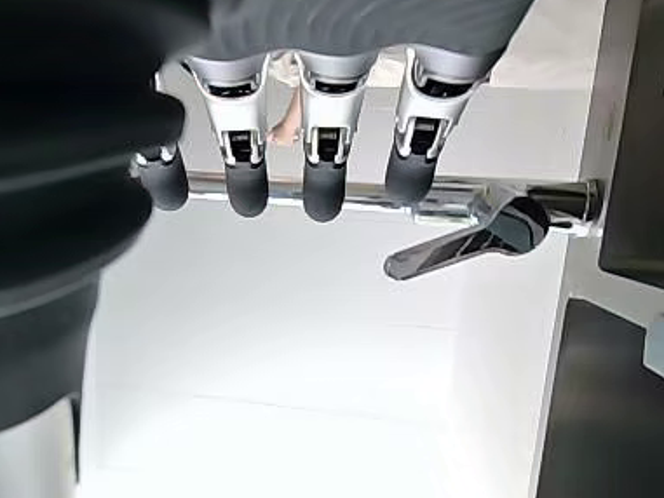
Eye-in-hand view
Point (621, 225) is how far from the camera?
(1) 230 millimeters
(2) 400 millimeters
2
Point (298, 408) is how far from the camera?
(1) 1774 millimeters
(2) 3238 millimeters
1
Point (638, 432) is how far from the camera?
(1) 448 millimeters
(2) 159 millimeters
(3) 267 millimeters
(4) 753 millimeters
1
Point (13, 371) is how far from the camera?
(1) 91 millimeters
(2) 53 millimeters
2
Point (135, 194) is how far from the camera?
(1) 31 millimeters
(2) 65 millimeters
2
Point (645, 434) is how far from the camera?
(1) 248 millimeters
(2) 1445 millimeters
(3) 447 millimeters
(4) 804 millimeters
3
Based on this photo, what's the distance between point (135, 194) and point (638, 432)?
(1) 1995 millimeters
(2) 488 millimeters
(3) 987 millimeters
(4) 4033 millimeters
2
